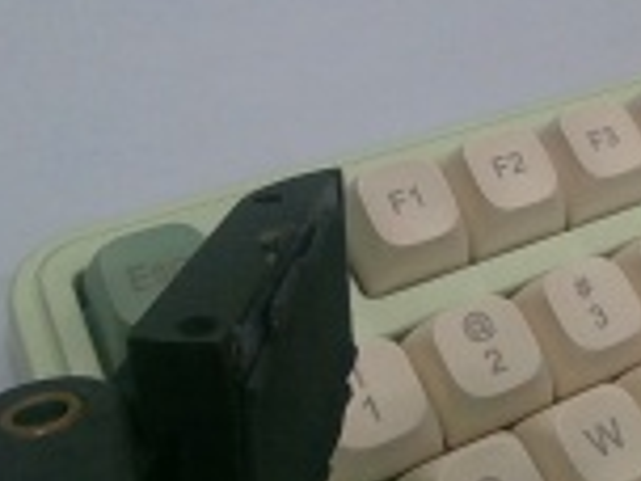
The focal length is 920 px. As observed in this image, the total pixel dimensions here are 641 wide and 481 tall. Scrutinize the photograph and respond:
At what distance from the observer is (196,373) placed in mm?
75

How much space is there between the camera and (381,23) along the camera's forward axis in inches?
9.01

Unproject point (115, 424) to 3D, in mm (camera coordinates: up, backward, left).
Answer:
(-14, -76, 15)

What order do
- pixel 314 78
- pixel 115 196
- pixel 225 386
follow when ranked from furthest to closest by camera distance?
pixel 314 78, pixel 115 196, pixel 225 386

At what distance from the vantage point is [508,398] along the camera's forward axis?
126 millimetres

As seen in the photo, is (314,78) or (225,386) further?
(314,78)

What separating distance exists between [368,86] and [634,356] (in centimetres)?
10.3

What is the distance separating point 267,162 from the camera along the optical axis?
198 mm

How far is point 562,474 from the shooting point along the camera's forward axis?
0.120 metres

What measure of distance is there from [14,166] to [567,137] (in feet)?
0.359

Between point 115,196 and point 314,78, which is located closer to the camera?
point 115,196

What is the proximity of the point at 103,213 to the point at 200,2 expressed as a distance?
0.224 ft

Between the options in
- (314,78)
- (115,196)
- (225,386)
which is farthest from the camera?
(314,78)

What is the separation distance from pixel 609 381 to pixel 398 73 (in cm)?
10.6

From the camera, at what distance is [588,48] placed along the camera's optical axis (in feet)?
0.744

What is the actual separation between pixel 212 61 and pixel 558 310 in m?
0.115

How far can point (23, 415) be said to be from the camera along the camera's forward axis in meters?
0.080

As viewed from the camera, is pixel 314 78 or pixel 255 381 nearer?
pixel 255 381

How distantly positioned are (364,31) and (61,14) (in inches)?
2.72

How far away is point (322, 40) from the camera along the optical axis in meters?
0.224

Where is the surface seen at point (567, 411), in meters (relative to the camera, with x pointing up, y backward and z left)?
(-0.024, -0.125, -0.035)

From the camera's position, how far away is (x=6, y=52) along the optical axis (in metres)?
0.216

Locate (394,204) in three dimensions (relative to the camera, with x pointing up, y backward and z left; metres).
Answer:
(0.005, -0.141, -0.012)
